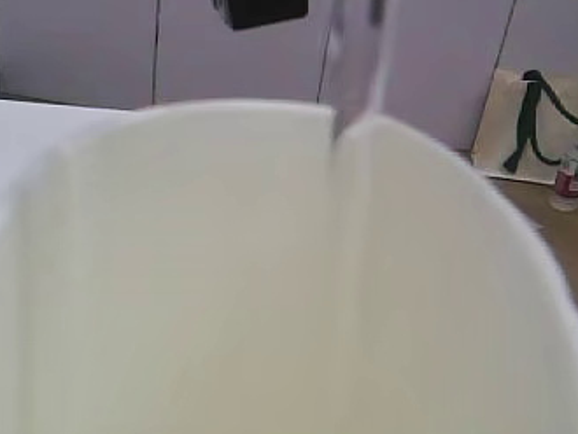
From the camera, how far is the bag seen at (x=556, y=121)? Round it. 87 inches
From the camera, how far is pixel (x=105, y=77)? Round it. 78 inches
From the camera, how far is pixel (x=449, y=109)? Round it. 87 inches
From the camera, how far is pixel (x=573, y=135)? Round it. 88 inches
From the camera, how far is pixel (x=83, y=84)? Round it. 77 inches
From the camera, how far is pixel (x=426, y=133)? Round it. 88 inches
